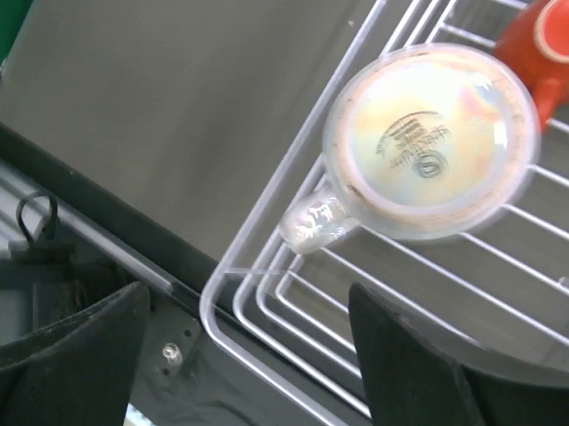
the cream mug depth from viewpoint:
16cm
lateral move to align with the cream mug:
right by 8cm
end effector advance needed to reach the red-orange cup:
13cm
the handle at column 318, row 221 offset from the jaw tips along pointing direction:
5cm
